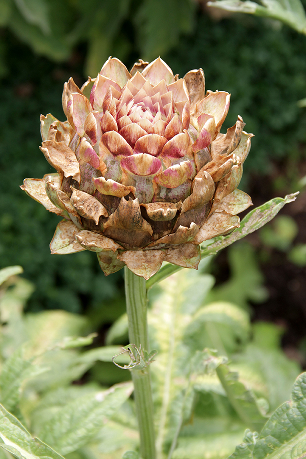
Q: Estimate the distance from the camera to the artichoke seen at [141, 167]. (in mm) A rough figure will do.
A: 332 millimeters
Q: How far is the sunlit leaf seen at [235, 235] to the plant leaf seen at [172, 345], in mm? A rough figure will do.
A: 221 millimeters
Q: distance camera the plant leaf seen at [172, 345]
(in mm) A rough figure will do.
A: 562 millimeters
Q: What's the range from the camera to the sunlit leaf seen at [235, 235], in mm? A rough figure will do.
A: 362 millimeters
Q: Which sits closer to the camera, pixel [177, 136] or pixel [216, 366], in this frame?
A: Pixel [177, 136]
Q: Find the real distance, not the image one, between pixel [216, 366] and the artichoke seen at [141, 167]. (in mm) A rough figure will do.
A: 154 millimeters
Q: depth from camera for pixel [125, 196]
(in mm) A rough figure will do.
A: 339 millimeters
Q: For this image, determine the depth of pixel [167, 246]. (in mm) A rough figure will do.
A: 351 millimeters
